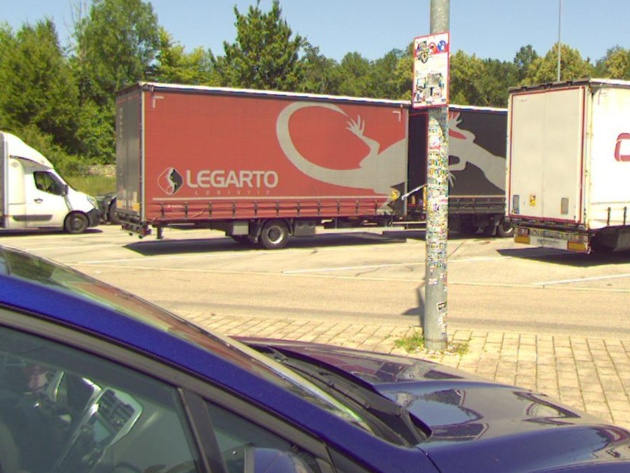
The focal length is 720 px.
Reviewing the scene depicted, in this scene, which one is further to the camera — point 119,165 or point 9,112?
point 9,112

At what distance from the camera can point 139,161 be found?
17416 millimetres

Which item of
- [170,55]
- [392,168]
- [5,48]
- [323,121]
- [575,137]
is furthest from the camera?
[170,55]

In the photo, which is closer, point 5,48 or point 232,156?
point 232,156

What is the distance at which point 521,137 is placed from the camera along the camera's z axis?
1715cm

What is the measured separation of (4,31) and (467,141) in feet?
113

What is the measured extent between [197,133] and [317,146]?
3.42 m

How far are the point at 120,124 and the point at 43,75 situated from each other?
840 inches

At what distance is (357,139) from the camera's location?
2023 centimetres

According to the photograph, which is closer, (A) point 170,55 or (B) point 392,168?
(B) point 392,168

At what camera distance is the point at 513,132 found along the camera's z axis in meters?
17.4

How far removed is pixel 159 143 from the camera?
57.8ft

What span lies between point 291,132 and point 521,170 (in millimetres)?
6054

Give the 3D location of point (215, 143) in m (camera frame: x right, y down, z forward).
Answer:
(-2.49, -2.24, 18.24)

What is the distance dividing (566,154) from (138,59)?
30112mm

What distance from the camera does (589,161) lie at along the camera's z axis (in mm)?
15714

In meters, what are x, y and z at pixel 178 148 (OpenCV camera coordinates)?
(-3.34, -2.06, 17.80)

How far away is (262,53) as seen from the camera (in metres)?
43.0

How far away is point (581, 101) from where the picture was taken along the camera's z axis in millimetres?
15460

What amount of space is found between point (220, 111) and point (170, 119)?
4.41 ft

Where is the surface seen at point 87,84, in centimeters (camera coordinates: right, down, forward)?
(-1441, -926, 4627)

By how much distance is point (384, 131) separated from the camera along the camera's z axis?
20.6 metres

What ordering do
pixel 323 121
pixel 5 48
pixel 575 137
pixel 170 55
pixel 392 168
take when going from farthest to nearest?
pixel 170 55, pixel 5 48, pixel 392 168, pixel 323 121, pixel 575 137
